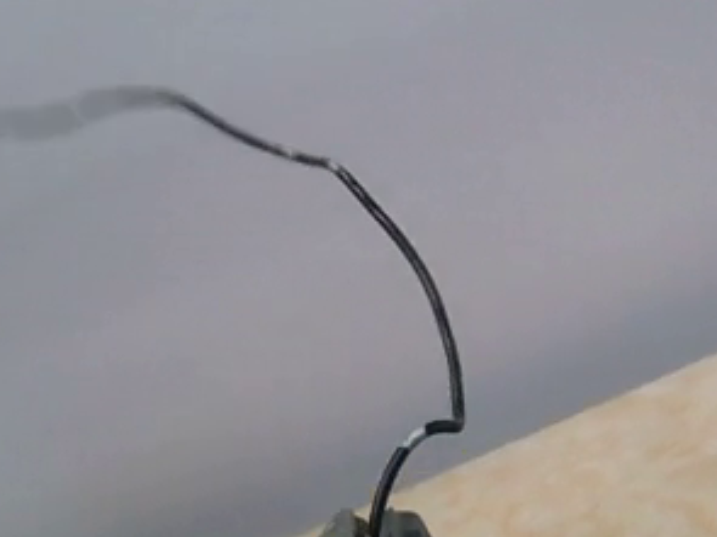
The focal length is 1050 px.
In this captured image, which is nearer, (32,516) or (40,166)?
(40,166)

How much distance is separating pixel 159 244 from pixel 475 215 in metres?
0.206

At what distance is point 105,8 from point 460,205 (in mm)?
249

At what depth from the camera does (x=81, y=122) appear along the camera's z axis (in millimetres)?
628

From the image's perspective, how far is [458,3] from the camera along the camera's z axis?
654 mm

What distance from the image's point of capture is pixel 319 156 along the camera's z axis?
0.669m

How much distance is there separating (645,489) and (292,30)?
1.147 ft

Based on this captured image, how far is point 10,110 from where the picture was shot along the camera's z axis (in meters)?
0.618

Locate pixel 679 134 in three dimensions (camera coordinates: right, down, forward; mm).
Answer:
(219, -90, 719)

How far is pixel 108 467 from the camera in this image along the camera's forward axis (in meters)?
0.713

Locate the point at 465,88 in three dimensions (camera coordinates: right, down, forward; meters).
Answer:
(0.068, -0.111, 0.674)

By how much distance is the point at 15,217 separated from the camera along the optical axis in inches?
25.20

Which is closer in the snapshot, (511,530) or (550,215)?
(511,530)

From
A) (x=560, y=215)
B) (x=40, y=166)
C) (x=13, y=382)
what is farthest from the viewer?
(x=560, y=215)

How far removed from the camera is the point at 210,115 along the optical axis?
644 mm

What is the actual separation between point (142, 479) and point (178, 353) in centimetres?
9.9

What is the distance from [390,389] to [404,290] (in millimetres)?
76

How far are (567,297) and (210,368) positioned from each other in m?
0.255

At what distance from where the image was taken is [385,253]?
27.64 inches

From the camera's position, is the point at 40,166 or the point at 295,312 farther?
the point at 295,312

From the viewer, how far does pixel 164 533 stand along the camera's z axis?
74.3cm

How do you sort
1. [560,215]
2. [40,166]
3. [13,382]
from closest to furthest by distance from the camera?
[40,166] < [13,382] < [560,215]

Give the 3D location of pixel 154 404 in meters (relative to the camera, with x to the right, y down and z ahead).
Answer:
(-0.135, 0.092, 0.703)
